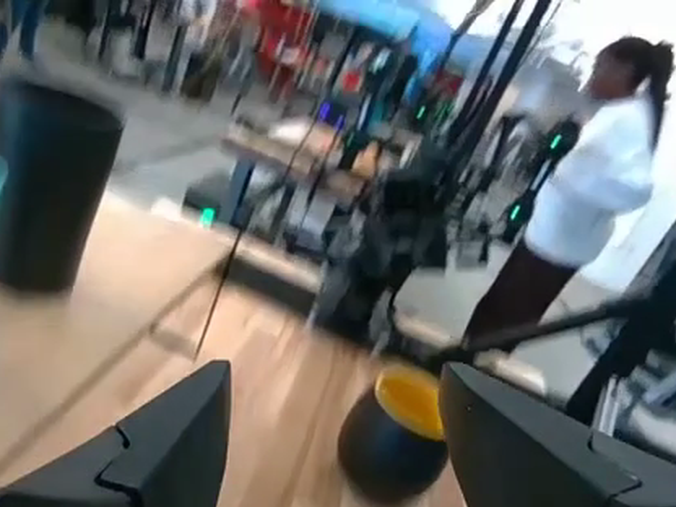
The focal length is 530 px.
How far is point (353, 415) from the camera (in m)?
0.51
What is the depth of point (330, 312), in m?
0.80
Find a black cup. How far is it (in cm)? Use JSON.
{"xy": [57, 130], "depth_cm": 29.4}
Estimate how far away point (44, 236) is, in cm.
33.2
